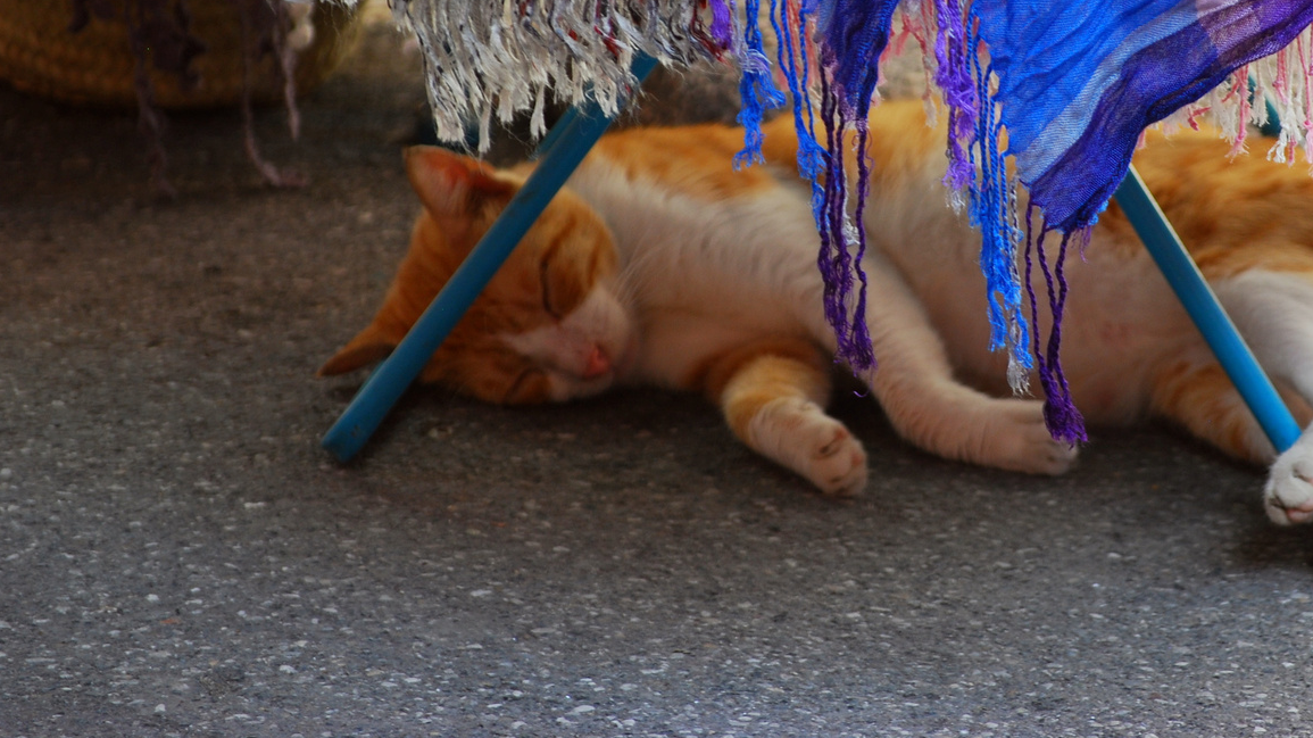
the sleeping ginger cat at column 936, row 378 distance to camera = 0.825 m
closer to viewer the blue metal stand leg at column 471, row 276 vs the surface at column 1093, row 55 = the surface at column 1093, row 55
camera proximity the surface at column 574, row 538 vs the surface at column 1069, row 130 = the surface at column 1069, row 130
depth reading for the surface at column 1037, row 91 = 0.607 m
